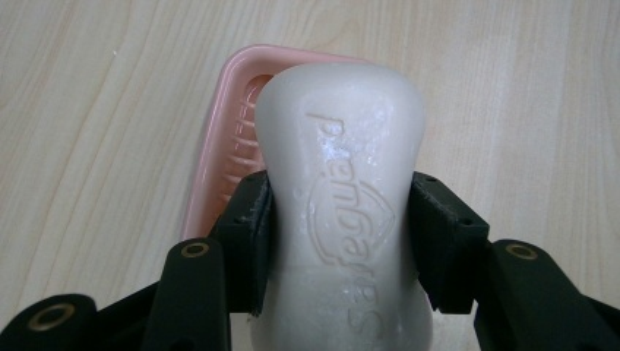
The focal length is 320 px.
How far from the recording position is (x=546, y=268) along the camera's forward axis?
0.199ft

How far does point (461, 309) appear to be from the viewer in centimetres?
7.2

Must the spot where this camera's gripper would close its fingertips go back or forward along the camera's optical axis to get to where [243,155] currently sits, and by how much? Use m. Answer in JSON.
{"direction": "forward", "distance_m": 0.047}

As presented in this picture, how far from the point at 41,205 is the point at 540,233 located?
274 mm

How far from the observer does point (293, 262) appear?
0.071 meters

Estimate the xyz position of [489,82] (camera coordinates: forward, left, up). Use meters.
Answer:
(0.183, -0.104, 0.054)

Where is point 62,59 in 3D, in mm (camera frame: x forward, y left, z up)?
(190, 150, 70)

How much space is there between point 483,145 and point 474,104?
0.96 inches

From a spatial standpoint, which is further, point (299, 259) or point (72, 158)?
point (72, 158)

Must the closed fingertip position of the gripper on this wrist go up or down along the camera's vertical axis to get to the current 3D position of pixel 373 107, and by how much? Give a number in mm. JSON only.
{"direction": "up", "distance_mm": 23}

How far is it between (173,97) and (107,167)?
0.054m

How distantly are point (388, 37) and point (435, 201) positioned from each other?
146 mm

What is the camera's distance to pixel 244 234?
0.217 ft

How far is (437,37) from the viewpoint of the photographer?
189mm

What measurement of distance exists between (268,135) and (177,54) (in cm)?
14.5

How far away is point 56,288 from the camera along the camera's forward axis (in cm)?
16.8

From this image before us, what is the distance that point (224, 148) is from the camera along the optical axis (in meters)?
0.152

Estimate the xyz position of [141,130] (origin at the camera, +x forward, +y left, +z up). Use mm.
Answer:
(182, 97, 26)

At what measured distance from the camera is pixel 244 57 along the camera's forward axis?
6.09 inches

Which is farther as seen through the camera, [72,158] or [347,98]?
[72,158]

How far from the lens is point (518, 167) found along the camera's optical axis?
175mm

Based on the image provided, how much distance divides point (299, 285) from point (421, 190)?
0.126 ft

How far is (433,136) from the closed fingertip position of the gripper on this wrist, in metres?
0.093

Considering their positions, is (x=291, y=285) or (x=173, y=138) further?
(x=173, y=138)

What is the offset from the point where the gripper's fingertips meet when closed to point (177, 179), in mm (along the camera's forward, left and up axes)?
(63, 83, 6)
